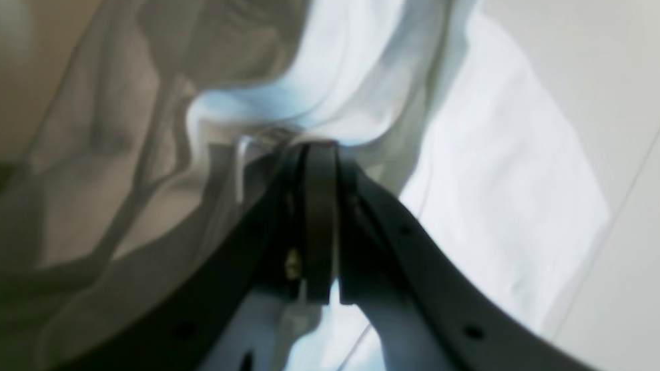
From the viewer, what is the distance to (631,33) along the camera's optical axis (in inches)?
12.54

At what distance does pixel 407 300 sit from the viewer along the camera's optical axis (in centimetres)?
6.7

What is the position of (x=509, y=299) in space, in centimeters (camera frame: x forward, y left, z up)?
(24.1, -12.0, -7.7)

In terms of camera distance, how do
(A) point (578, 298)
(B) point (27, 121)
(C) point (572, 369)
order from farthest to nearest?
(A) point (578, 298) > (B) point (27, 121) > (C) point (572, 369)

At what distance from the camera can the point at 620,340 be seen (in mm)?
335

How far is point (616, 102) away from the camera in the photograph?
0.310m

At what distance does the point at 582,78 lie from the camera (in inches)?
11.26

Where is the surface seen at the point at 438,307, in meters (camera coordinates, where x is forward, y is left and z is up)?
(0.062, -0.019, -0.021)

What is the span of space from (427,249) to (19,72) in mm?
150

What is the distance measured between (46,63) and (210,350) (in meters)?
0.134

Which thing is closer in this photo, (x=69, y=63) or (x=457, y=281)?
(x=457, y=281)

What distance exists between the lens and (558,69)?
10.67 inches

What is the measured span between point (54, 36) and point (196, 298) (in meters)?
0.128

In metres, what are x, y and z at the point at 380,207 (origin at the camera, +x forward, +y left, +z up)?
(0.091, -0.013, -0.005)

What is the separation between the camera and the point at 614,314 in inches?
12.88

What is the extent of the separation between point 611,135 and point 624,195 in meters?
0.057

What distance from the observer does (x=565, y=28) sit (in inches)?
10.81

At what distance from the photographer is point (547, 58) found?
10.44 inches

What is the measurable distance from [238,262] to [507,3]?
0.837 feet

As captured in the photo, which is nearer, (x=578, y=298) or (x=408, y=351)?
(x=408, y=351)

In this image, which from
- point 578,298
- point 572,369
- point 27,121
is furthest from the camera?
point 578,298

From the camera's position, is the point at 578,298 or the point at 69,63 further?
the point at 578,298

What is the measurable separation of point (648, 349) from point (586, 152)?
24.0 cm
